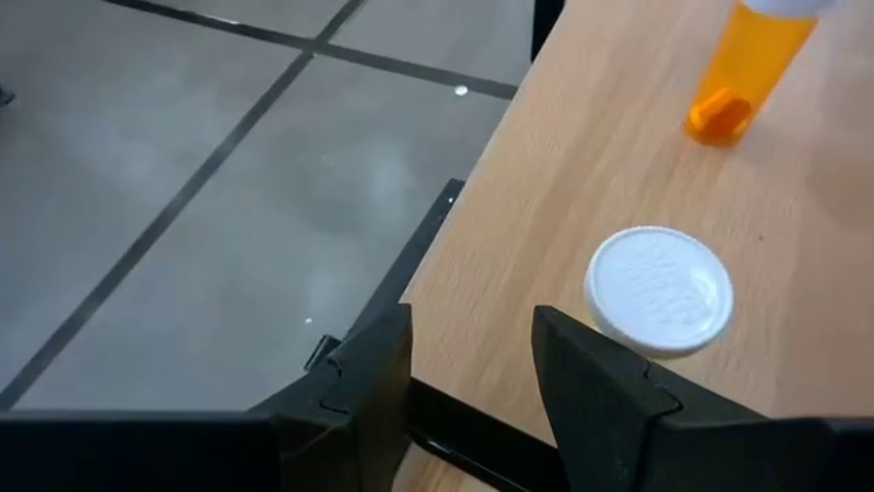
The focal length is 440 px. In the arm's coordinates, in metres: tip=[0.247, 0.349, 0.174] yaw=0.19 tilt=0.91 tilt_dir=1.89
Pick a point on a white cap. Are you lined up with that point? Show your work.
White cap: pixel (660, 295)
Where the gripper would land if lowered vertically: (492, 370)
Error right in the image ≈ 0.038 m
Error up in the image ≈ -0.003 m
Image right, in the arm's axes = (cos(yaw), sin(yaw)) = (cos(0.19), sin(0.19)) = (0.982, 0.189)
Image up, in the arm's axes = (-sin(yaw), cos(yaw)) = (-0.189, 0.982)
Move = error right * image right + error up * image up = 0.038 * (0.982, 0.189) + (-0.003) * (-0.189, 0.982) = (0.038, 0.004) m
New position = tip + move = (0.247, 0.349) + (0.038, 0.004) = (0.285, 0.353) m
Distance to move = sqrt(0.038^2 + 0.004^2) = 0.038 m
Lined up (within 0.02 m)? 0.038 >= 0.02, so no
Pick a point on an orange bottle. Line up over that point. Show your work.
Orange bottle: pixel (769, 28)
Where the gripper would land if lowered vertically: (492, 370)
Error right in the image ≈ 0.092 m
Error up in the image ≈ 0.082 m
Image right, in the arm's axes = (cos(yaw), sin(yaw)) = (cos(0.19), sin(0.19)) = (0.982, 0.189)
Image up, in the arm's axes = (-sin(yaw), cos(yaw)) = (-0.189, 0.982)
Move = error right * image right + error up * image up = 0.092 * (0.982, 0.189) + 0.082 * (-0.189, 0.982) = (0.075, 0.098) m
New position = tip + move = (0.247, 0.349) + (0.075, 0.098) = (0.322, 0.447) m
Distance to move = sqrt(0.075^2 + 0.098^2) = 0.123 m
Lined up before the move (within 0.02 m)? 0.123 >= 0.02, so no
